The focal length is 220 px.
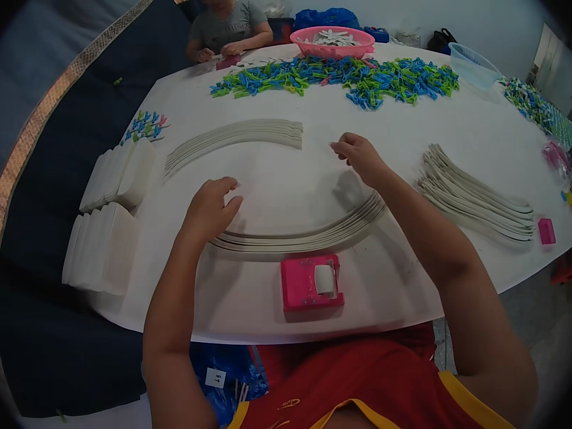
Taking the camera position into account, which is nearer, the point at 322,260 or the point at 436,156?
the point at 322,260

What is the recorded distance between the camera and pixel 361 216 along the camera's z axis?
0.44 meters

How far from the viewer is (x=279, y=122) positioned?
0.56m

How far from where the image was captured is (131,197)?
1.700ft

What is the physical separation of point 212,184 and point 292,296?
25.2 centimetres

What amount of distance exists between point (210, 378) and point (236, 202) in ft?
2.77

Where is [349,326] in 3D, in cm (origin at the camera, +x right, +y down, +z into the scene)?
(12.3, 21.3, 36.9)

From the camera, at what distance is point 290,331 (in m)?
0.38

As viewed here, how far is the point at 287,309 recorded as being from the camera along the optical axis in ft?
1.23

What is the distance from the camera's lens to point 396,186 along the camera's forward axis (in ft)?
1.18

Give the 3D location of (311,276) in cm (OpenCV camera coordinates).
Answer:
(4.6, 11.1, 37.9)

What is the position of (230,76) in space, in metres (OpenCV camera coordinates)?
(-0.214, -0.538, 0.713)

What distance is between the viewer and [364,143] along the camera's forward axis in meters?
0.40

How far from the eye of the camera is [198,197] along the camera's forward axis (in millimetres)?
376

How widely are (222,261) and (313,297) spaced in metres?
0.20

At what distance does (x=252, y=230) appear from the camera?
0.46 meters

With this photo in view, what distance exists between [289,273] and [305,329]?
4.68 inches

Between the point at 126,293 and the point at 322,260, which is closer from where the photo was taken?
the point at 322,260

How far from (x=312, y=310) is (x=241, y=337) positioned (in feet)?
0.51

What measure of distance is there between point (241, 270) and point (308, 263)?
13.7cm
